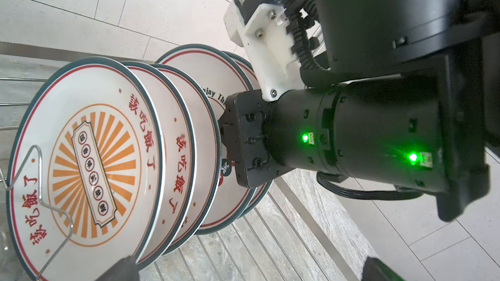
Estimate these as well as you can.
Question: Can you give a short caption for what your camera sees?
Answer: Black robotic gripper beside a row of decorated plates

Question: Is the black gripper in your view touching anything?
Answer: It appears to be at the edges of the round plates, though it's not clear whether it has hold of one.

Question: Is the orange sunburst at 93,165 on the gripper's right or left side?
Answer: left

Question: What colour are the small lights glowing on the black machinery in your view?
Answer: The small lights are glowing green.

